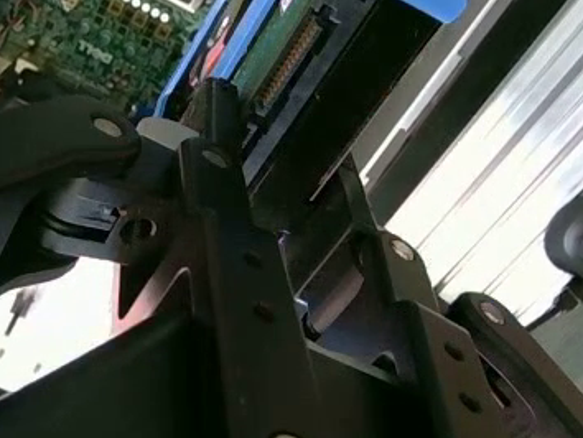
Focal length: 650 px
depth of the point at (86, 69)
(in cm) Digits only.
46.1
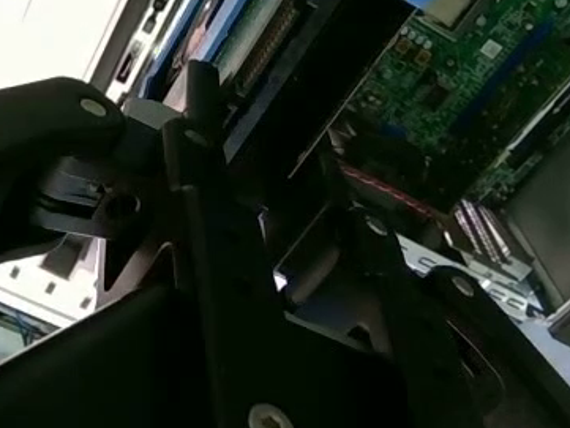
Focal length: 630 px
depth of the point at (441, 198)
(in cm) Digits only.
49.1
